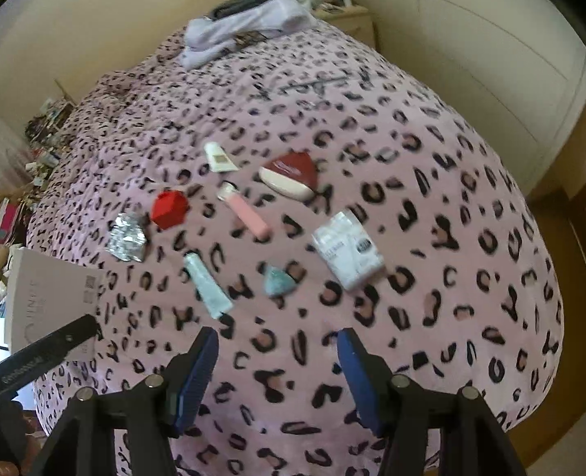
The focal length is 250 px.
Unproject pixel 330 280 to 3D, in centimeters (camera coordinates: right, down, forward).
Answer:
(4.9, 5.5, 32.0)

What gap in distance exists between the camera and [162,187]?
465 mm

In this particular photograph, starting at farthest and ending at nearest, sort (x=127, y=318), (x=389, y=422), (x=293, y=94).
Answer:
(x=293, y=94), (x=127, y=318), (x=389, y=422)

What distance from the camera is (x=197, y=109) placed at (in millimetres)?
554

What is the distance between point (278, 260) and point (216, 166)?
19.4 centimetres

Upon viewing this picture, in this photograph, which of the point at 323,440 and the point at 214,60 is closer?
the point at 323,440

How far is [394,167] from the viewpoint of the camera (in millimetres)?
336

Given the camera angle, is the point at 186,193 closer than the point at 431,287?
No

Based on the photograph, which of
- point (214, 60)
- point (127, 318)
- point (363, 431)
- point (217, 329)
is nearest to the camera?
point (363, 431)

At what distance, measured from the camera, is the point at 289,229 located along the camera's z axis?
1.126 ft

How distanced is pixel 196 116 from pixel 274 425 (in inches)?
25.96

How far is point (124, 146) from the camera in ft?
1.91

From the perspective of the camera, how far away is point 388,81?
437 millimetres

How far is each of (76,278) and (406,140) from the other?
64.2cm

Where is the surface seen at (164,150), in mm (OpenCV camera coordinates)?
(-296, -213, 514)

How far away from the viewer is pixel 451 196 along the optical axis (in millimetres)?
303

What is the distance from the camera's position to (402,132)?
356mm

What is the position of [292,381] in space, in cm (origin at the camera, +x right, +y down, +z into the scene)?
(0.2, 17.4, 27.2)

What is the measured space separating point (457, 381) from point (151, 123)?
36.69 inches

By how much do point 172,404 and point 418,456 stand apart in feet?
0.25

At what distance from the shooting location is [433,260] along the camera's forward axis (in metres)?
0.29

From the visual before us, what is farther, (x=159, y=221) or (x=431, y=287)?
(x=159, y=221)

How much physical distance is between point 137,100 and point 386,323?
1091 millimetres
